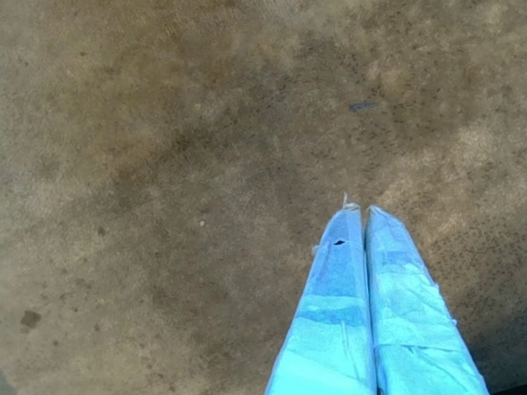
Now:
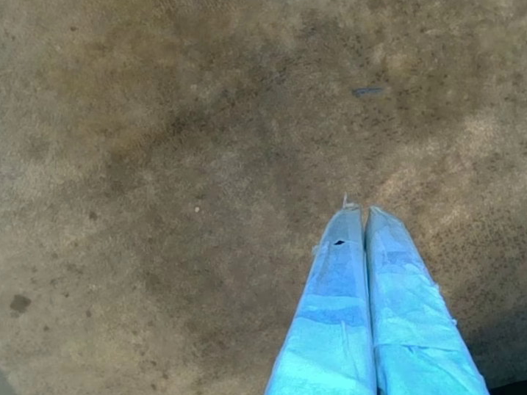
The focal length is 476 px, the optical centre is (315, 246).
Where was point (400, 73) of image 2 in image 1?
[394, 88]
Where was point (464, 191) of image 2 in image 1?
[460, 200]
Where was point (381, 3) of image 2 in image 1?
[375, 23]
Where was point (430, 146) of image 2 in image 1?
[425, 157]
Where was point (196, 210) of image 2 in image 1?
[201, 224]
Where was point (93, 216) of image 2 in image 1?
[102, 231]
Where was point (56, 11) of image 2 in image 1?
[67, 38]
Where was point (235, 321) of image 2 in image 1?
[240, 332]
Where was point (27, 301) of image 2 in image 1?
[37, 316]
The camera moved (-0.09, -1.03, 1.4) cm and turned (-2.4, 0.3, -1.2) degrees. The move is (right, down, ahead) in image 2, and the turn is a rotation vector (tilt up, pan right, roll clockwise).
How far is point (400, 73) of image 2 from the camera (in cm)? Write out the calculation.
Match in image 1: (394, 88)
Lens distortion: small
Without the rotation = (394, 88) rotated by (2.4, -0.3, 1.2) degrees = (396, 67)
Shift in y = 67 - 73 = -6 px, too small to triangulate
Estimated depth ≈ 43.8 cm
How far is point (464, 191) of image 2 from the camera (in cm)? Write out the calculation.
Match in image 1: (460, 200)
Lens distortion: small
Without the rotation = (460, 200) rotated by (2.4, -0.3, 1.2) degrees = (459, 183)
Shift in y = 183 - 191 = -8 px, too small to triangulate
Estimated depth ≈ 47.0 cm
